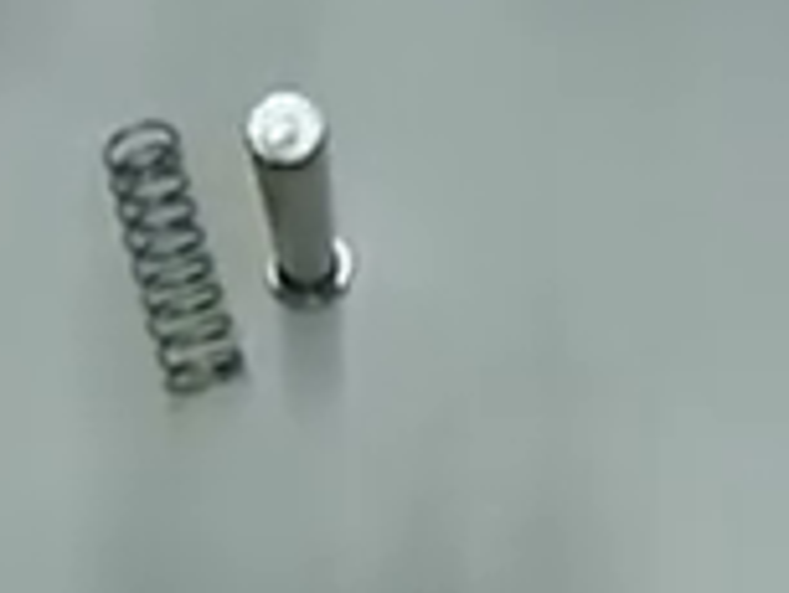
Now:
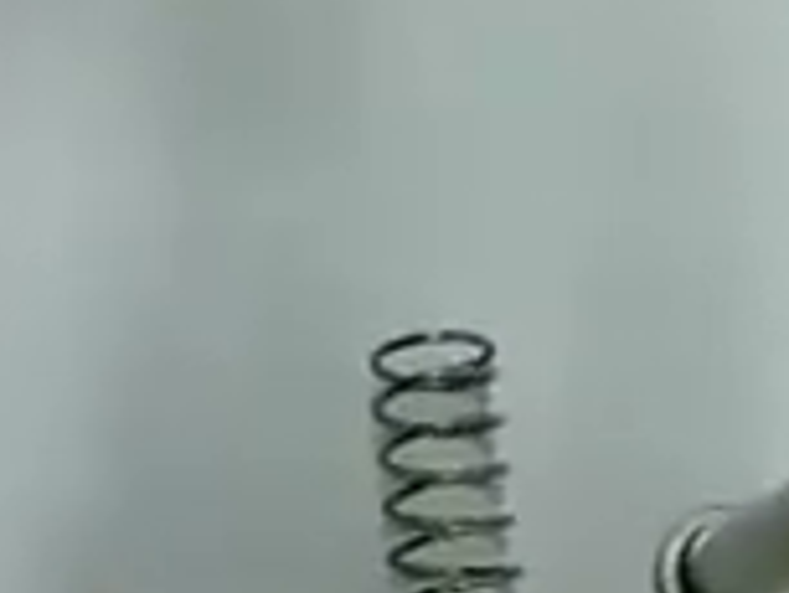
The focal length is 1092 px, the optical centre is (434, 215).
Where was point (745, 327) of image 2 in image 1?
[325, 119]
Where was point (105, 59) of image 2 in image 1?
out of view
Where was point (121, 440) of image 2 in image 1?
out of view
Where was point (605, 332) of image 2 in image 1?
[230, 135]
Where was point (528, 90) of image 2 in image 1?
out of view
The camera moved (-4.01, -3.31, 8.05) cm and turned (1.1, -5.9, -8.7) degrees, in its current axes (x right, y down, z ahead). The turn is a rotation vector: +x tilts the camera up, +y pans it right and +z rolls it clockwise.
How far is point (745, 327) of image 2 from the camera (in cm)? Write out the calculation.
In image 1: (325, 119)
Lens distortion: too large to triangulate
Depth by eye ~ 14.9 cm
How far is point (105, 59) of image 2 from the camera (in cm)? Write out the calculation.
In image 1: out of view, so can't triangulate
Depth by eye ~ 16.4 cm
